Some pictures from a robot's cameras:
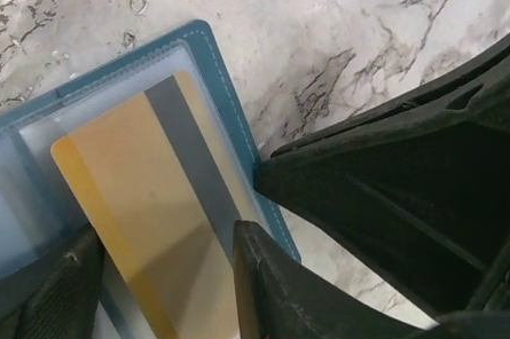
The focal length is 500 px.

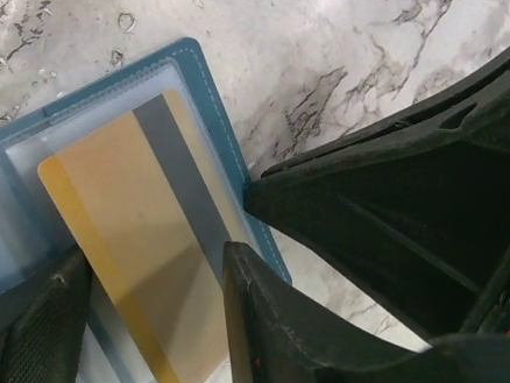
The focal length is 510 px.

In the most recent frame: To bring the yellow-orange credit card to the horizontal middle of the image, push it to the right.
